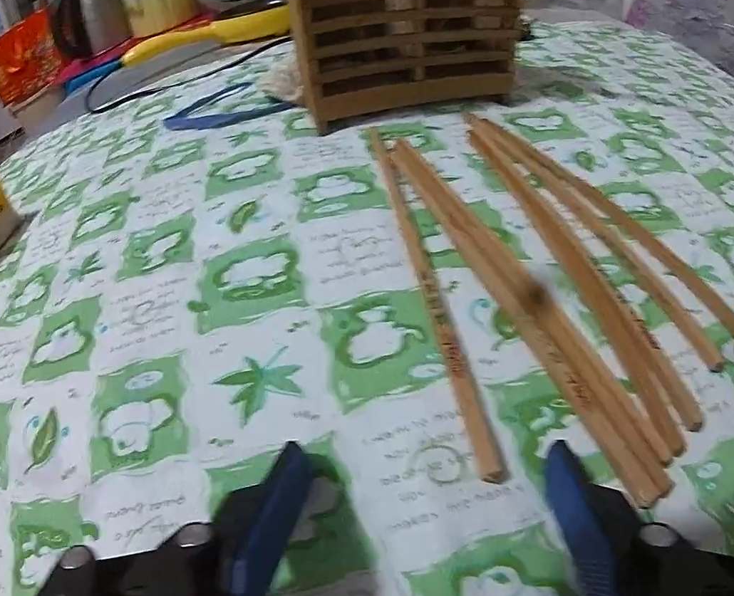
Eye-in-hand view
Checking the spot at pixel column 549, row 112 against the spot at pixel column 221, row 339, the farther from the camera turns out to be the spot at pixel column 549, row 112.
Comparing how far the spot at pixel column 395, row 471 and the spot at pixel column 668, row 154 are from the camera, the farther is the spot at pixel column 668, row 154.
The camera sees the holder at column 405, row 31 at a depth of 0.231 m.
